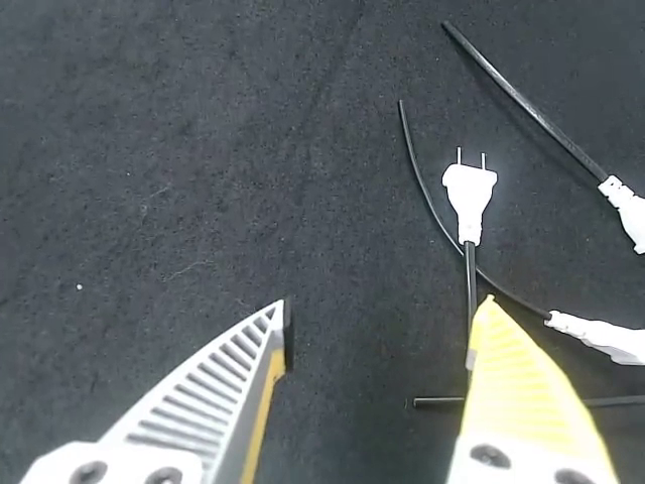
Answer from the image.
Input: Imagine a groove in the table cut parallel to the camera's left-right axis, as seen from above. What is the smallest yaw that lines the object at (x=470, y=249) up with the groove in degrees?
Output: 89
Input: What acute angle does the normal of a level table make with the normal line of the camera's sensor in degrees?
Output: 22
